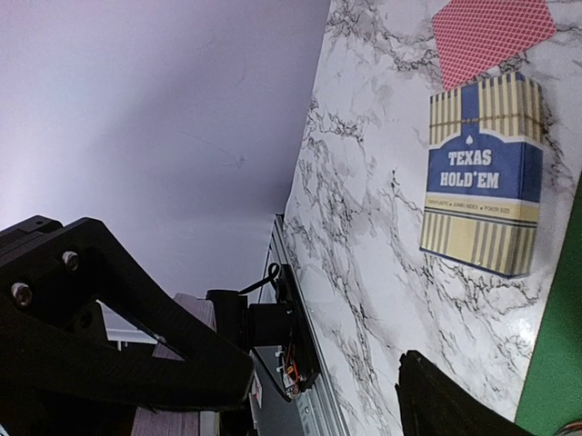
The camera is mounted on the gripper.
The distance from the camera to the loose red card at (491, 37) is 13 cm.
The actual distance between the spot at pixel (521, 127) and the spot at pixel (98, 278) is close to 17 cm.
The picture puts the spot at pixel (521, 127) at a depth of 10 cm.
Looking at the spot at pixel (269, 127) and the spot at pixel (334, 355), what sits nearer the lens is the spot at pixel (334, 355).
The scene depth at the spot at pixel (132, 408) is 6 cm.
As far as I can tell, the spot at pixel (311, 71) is 44 cm from the camera.
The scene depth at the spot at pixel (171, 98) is 44 cm.
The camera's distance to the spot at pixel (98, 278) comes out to 9 cm.
